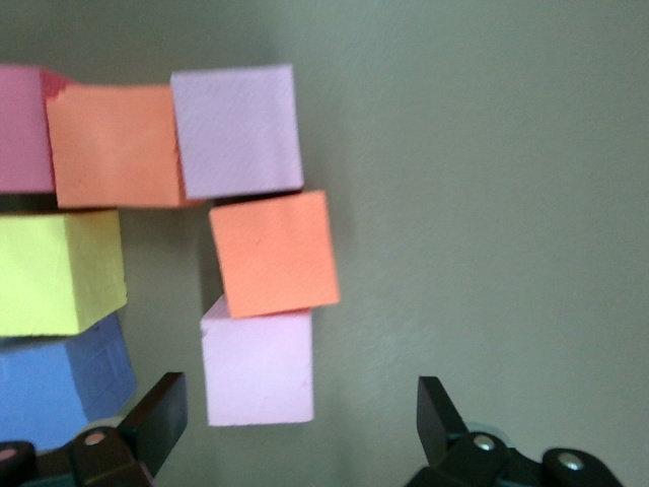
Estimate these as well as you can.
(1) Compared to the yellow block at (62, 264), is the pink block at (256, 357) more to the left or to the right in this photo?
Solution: right
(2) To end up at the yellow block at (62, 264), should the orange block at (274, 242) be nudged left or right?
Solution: left
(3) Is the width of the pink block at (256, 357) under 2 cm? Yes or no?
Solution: No
